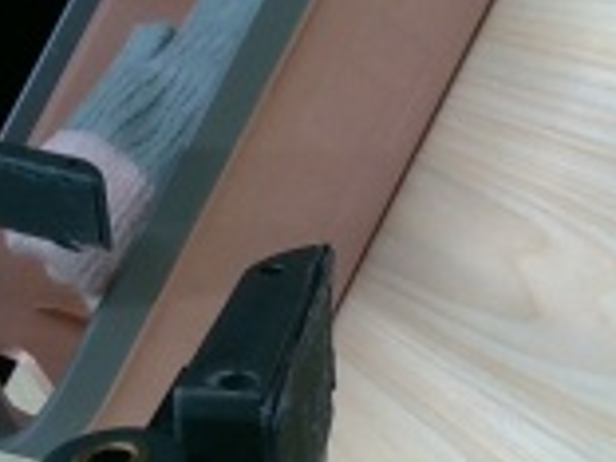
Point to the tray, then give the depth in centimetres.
(234, 108), 27.5 centimeters
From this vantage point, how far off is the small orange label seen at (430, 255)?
no small orange label in view
